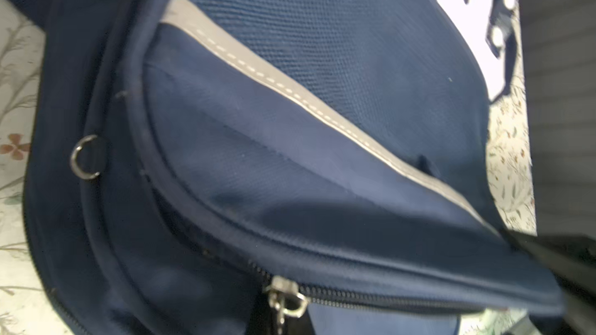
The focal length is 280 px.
1. Suppose the image is mirrored across its vertical midline. Is the strap at <37, 1> then right or left of centre?
Right
2. Suppose the image is cut down the middle and the two halves trade places. Would the strap at <37, 1> then sit in the left-hand half?
No
